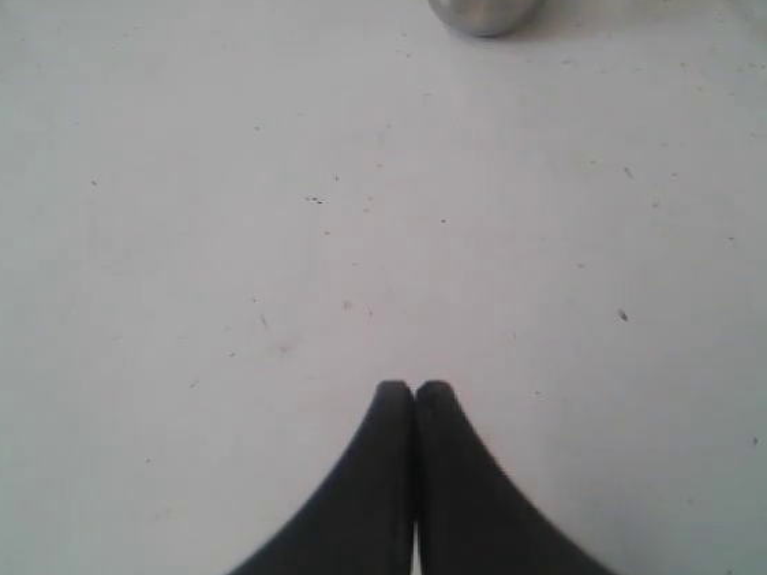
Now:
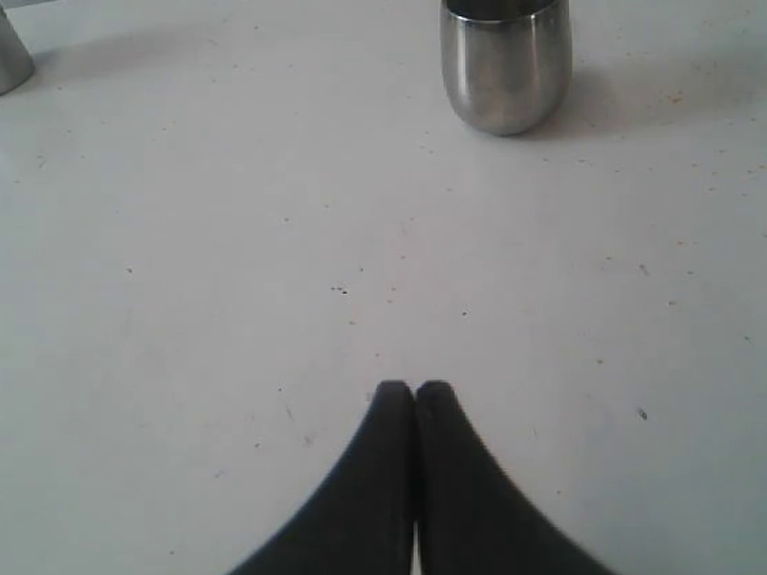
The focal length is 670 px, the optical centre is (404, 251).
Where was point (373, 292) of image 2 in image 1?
[348, 202]
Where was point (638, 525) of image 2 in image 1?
[617, 423]
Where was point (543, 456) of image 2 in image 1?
[523, 360]
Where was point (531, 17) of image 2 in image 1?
out of view
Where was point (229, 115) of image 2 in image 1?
[192, 19]
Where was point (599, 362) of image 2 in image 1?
[581, 267]
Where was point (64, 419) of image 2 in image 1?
[31, 336]
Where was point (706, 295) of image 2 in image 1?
[691, 197]
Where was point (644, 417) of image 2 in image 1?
[625, 318]
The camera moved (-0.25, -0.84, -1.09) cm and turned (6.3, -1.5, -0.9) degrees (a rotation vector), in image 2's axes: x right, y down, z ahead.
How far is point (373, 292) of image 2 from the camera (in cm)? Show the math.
Match in image 1: (348, 202)
Lens distortion: small
With the camera's turn undone = (348, 202) rotated by (-6.3, 1.5, 0.9) degrees = (366, 275)
Shift in y = 275 - 292 = -17 px
Pixels from centre = 275 - 251 = 24 px
Depth = (focal length * move down - pixels from centre * move ahead) / shift = (670 * (-0.84) - 24 * (-1.09)) / (-17) = (-562.8 - (-26.16)) / (-17) = -536.64 / (-17) = 31.6 cm
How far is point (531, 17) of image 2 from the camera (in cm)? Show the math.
Match in image 1: out of view, so can't triangulate
Estimated depth: about 34.3 cm
